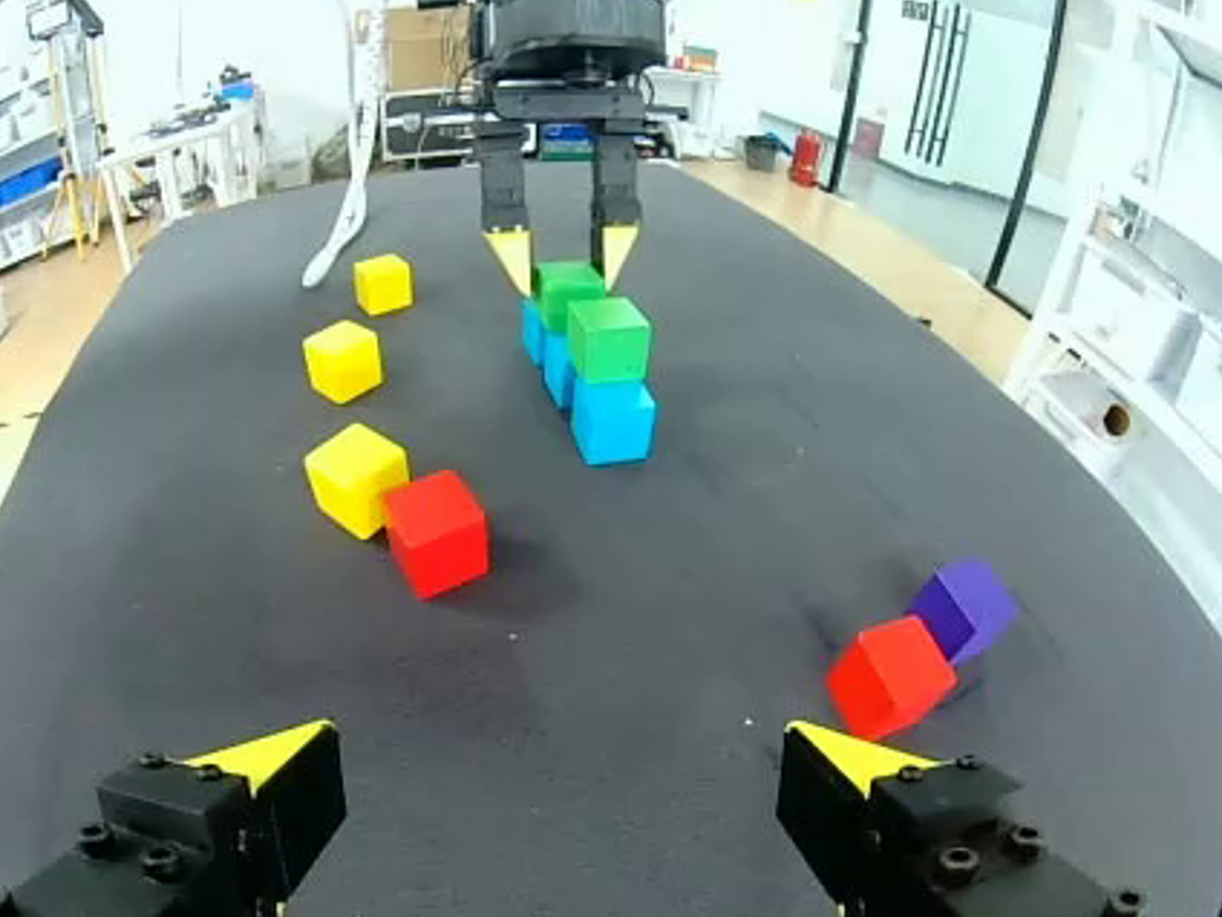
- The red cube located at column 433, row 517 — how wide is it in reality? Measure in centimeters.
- roughly 3.4 cm
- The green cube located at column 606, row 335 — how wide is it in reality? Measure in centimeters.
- roughly 3.5 cm
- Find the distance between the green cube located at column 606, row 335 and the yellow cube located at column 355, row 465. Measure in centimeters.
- My estimate is 11.5 cm.
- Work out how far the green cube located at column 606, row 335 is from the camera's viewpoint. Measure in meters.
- 0.249 m from the camera.
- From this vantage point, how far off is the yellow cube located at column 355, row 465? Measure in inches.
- It's roughly 8.7 in from the lens.
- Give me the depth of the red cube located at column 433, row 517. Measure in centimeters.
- The red cube located at column 433, row 517 sits about 20.6 cm away.
